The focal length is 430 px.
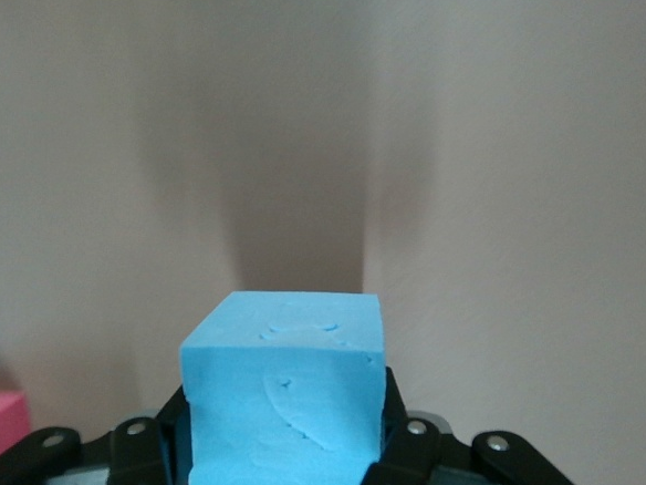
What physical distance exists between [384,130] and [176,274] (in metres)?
0.134

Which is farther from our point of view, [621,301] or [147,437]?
[621,301]

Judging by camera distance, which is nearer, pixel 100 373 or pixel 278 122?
pixel 278 122

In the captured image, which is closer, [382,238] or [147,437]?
[147,437]

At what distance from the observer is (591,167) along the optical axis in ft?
0.664

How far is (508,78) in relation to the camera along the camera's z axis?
0.198m

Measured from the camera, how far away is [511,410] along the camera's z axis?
23.0 centimetres

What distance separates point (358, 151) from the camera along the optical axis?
211 millimetres

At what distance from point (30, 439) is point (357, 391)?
86 millimetres

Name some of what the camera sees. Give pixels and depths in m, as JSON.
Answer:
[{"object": "light blue foam cube", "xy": [284, 402], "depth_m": 0.123}]

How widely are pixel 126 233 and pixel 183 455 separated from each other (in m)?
0.143

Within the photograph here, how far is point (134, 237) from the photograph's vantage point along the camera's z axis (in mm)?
231

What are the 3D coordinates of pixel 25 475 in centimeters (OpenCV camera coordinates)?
(-6.5, 5.1, 9.3)

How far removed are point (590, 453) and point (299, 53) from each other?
10.15 inches

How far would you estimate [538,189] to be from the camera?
20.7cm

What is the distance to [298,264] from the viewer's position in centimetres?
22.6

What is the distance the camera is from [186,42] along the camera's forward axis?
0.685ft

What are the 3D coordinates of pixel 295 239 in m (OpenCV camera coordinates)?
(-0.014, -0.001, 0.223)
